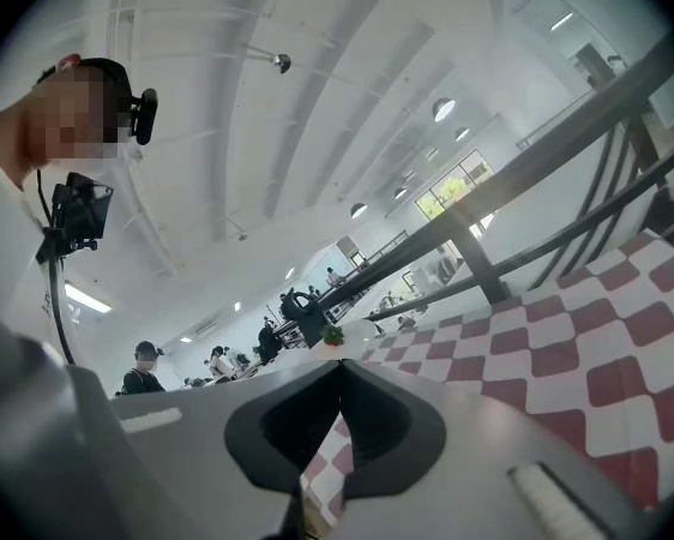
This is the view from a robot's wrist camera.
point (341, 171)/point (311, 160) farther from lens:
point (341, 171)
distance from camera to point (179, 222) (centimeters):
298
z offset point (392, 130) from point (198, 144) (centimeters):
215
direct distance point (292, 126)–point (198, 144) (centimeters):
187
